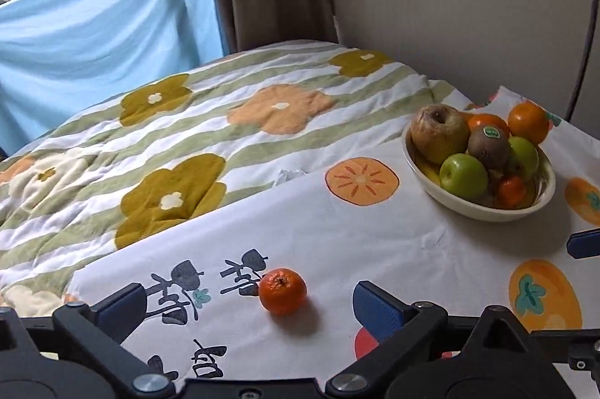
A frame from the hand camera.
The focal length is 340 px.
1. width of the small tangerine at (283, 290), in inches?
1.5
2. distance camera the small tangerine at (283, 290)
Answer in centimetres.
25.8
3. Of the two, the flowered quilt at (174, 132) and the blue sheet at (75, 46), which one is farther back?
blue sheet
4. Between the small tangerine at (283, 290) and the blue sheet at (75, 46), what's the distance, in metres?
1.463
